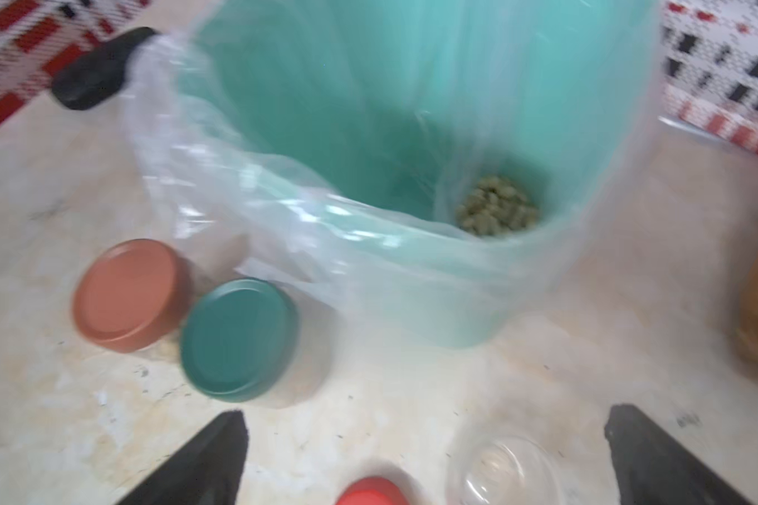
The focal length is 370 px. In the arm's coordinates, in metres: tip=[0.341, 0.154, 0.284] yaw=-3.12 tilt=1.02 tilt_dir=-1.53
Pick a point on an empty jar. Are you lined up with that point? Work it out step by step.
Empty jar: at (512, 496)
Spot straight below the gripper: (434, 467)
Gap right in the picture ≈ 0.066 m
Gap up in the picture ≈ -0.019 m
Picture right, in the arm's axes = (cos(yaw), sin(yaw)) = (cos(-3.12), sin(-3.12)) = (-1.000, -0.022)
Picture up, in the arm's axes = (-sin(yaw), cos(yaw)) = (0.022, -1.000)
Move = gap right × picture right + gap up × picture up = 0.066 × (-1.000, -0.022) + (-0.019) × (0.022, -1.000) = (-0.066, 0.018) m
Target = tip + move = (0.341, 0.154) + (-0.066, 0.018) = (0.275, 0.172) m
Length of the move = √((-0.066)² + 0.018²) = 0.068 m
Lined up (within 0.02 m)? 0.068 ≥ 0.02, so no
